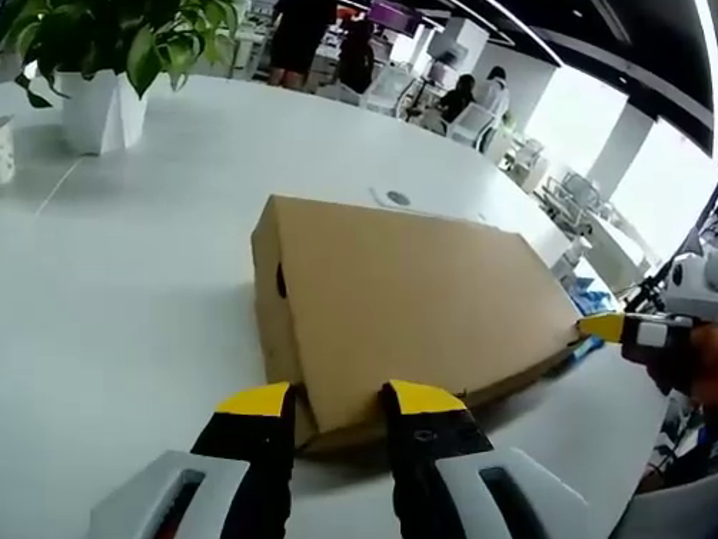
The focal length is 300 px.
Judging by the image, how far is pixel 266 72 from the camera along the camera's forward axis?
2214mm

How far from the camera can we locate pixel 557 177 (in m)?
4.15

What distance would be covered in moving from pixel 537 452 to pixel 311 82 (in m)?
3.13

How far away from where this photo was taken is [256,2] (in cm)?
366.0

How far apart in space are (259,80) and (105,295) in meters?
2.84

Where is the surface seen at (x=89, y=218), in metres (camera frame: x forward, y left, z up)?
(0.215, 0.276, 0.048)

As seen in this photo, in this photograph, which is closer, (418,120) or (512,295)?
(512,295)

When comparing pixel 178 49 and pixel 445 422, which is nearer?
pixel 445 422

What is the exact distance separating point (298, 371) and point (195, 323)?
4.99 inches

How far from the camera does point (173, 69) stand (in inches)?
9.38

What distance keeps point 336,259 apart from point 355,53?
2747 millimetres

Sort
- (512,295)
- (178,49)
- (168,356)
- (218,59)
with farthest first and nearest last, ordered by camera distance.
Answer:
(218,59) > (178,49) > (512,295) > (168,356)

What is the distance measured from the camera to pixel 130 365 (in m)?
0.16

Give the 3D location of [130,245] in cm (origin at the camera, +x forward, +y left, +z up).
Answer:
(22.1, 21.0, 1.9)

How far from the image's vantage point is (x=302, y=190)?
0.39m

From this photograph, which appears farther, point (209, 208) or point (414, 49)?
point (414, 49)

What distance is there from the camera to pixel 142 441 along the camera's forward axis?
0.13 metres

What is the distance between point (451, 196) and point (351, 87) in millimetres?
2310

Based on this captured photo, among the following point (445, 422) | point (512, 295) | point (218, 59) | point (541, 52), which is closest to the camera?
point (445, 422)

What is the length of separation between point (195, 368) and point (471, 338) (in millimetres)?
181

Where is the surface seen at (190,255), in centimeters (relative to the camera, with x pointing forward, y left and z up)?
(24.5, 15.3, 1.1)

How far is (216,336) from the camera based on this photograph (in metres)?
0.20

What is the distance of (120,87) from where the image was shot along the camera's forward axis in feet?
0.76
